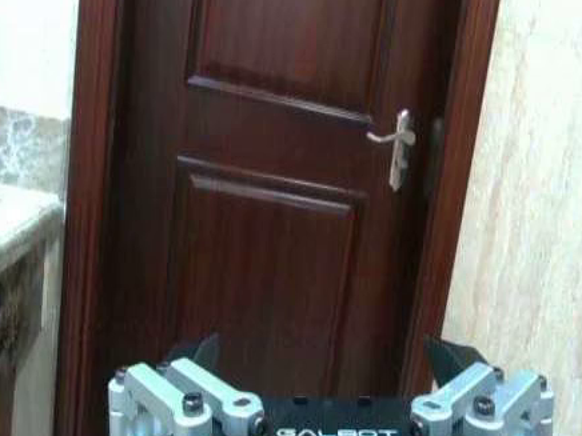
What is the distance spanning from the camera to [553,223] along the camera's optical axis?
102.2 centimetres

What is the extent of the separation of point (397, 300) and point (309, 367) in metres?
0.255

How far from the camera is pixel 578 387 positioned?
1094mm

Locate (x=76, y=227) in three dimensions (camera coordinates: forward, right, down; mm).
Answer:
(862, -421, 13)

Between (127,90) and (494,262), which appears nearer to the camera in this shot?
(127,90)

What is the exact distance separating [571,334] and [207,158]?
0.949 meters

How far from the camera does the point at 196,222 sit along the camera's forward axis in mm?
1008

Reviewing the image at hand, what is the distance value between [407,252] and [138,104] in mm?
672

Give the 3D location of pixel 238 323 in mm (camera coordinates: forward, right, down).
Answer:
(1065, -128, 191)

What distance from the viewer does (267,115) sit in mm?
991

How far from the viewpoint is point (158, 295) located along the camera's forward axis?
1.025m

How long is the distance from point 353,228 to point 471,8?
453mm

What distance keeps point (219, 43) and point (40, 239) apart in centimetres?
46.1

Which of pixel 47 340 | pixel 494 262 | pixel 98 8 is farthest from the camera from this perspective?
pixel 494 262

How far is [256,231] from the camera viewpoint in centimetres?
103.2

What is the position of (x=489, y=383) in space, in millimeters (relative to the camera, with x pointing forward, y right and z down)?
(155, 71, 44)

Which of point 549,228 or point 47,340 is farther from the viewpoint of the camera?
point 549,228

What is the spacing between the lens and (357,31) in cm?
98.7

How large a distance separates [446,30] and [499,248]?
402 mm

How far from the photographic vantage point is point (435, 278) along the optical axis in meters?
0.980

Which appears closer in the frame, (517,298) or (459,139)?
(459,139)

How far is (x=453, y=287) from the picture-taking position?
1010 mm

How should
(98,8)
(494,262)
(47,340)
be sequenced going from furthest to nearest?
(494,262) → (47,340) → (98,8)
